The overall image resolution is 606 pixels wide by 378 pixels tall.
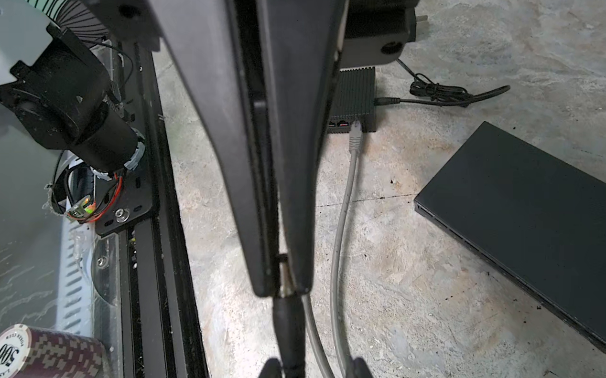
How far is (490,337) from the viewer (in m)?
0.234

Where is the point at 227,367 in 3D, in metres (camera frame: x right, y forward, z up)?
(-0.062, 0.270, -0.139)

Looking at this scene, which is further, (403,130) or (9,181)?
(9,181)

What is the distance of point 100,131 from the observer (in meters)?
0.356

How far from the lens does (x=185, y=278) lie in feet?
1.097

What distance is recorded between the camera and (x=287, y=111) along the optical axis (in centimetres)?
6.8

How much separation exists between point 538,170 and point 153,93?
19.03 inches

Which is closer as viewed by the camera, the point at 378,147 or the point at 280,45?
the point at 280,45

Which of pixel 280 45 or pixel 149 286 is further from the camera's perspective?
pixel 149 286

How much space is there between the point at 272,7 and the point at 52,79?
1.048 ft

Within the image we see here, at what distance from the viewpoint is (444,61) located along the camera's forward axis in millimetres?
374

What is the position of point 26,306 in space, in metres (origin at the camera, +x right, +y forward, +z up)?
(-0.289, 0.348, -0.115)

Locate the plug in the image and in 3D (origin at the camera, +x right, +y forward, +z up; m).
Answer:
[288,334], at (-0.003, 0.082, -0.035)

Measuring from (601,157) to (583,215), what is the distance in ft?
0.266

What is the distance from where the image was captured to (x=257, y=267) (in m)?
0.077

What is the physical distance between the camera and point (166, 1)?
6.5 cm

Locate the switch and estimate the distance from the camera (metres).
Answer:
(556, 232), 0.235 metres

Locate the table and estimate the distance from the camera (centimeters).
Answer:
(486, 34), 37.8 centimeters

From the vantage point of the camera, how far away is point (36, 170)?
455 mm

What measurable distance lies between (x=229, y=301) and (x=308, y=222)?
25.0 cm
